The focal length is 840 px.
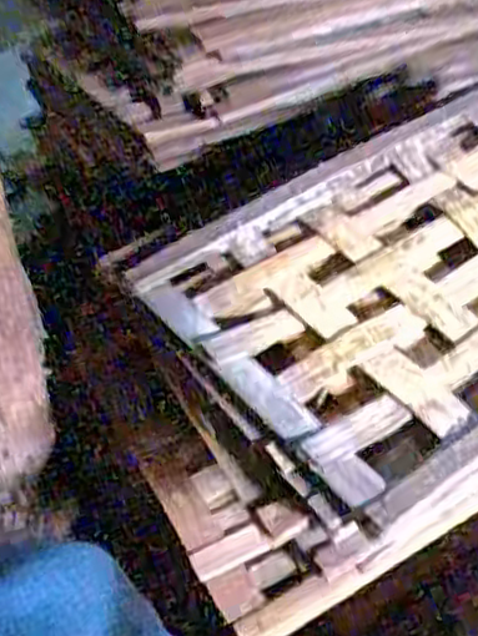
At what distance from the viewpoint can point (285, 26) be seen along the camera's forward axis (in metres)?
0.916

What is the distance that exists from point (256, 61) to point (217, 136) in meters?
0.109

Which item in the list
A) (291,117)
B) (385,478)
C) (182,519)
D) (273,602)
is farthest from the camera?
(291,117)

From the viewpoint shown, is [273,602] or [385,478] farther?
[273,602]

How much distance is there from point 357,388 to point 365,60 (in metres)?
0.542

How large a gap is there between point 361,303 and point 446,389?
0.119m

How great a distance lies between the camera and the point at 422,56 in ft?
3.561

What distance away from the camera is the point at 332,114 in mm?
1067

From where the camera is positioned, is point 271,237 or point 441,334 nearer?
point 441,334

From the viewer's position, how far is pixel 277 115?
1.019 meters

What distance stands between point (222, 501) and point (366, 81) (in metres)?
0.585

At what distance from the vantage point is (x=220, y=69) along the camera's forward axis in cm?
92.3

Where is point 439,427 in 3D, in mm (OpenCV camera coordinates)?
(150, 82, 620)

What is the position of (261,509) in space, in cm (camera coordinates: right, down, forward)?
(1.8, 14.1, 63.1)

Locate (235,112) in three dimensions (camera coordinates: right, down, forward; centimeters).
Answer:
(-0.4, -24.4, 98.3)

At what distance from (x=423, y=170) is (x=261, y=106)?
240 millimetres

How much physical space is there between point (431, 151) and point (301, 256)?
0.208m

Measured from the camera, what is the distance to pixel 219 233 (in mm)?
773

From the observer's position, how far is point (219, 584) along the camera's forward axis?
0.706m

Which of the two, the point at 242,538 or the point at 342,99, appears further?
the point at 342,99

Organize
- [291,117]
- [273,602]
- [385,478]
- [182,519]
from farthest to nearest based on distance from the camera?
[291,117] → [182,519] → [273,602] → [385,478]

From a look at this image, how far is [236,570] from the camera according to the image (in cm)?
70.9

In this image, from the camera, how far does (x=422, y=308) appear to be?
711 millimetres
